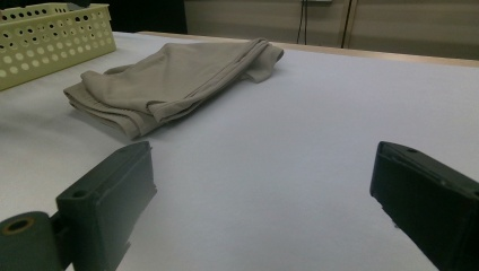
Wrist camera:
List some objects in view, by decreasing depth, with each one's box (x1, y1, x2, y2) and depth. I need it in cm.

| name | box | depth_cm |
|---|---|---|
| yellow-green plastic basket | [0, 3, 116, 90] | 36.5 |
| folded gray cloth | [64, 38, 284, 139] | 28.6 |

